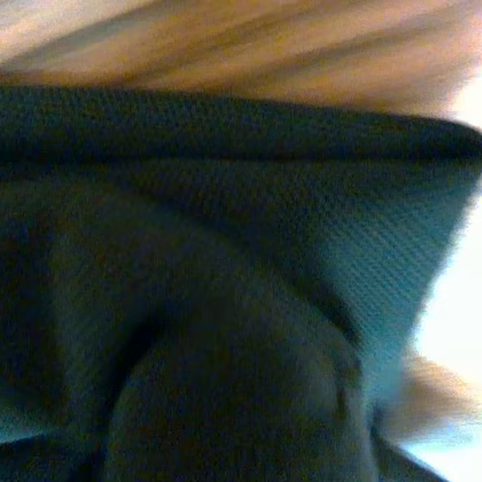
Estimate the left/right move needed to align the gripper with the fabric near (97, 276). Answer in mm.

17 to the left

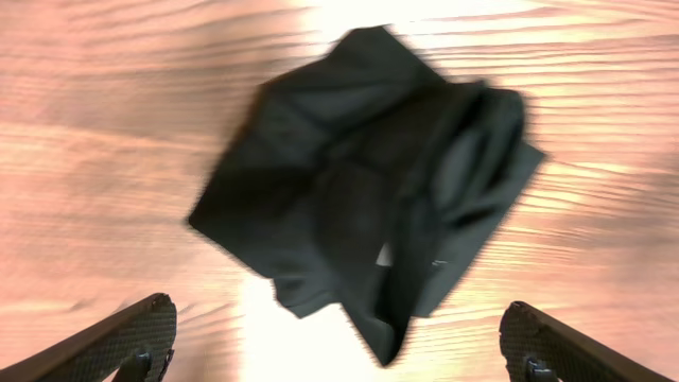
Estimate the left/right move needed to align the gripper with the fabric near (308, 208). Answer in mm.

25 to the left

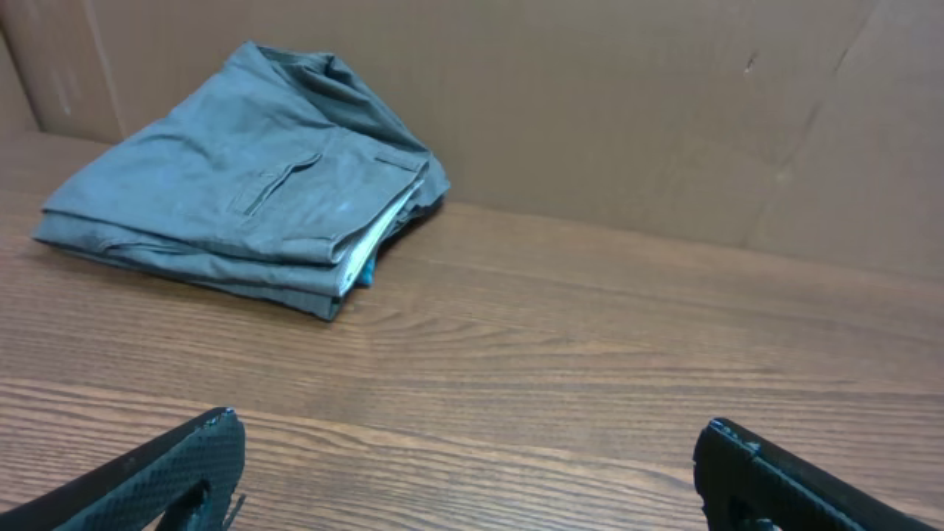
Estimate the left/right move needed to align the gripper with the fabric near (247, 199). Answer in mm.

191 to the left

